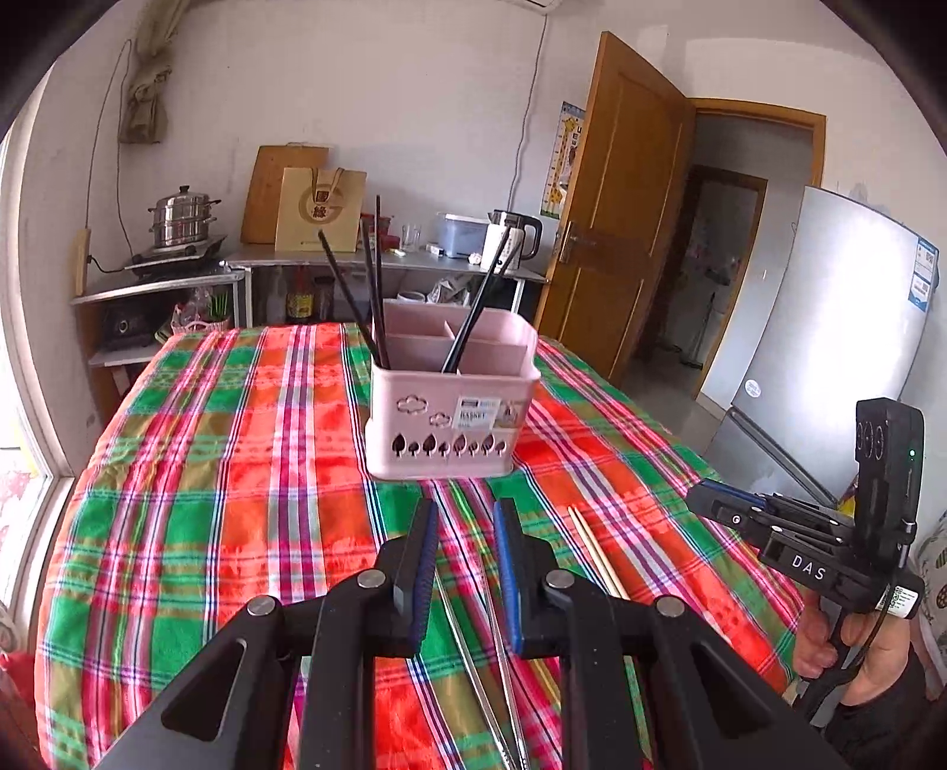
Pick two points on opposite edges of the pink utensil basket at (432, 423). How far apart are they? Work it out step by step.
True size ~ 13.9 cm
Opposite edges: (371, 388), (530, 401)
Apparent size = sqrt((530 - 371)**2 + (401 - 388)**2) = 160 px
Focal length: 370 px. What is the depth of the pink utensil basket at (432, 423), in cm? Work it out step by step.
Distance from the camera = focal length * true size / apparent size = 370 * 13.9 / 160 = 32.1 cm
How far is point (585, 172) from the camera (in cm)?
115.9
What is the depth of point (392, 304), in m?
0.333
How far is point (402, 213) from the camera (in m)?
1.423
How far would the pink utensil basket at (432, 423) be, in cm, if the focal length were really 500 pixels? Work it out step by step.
Distance from the camera = focal length * true size / apparent size = 500 * 13.9 / 160 = 43.4 cm
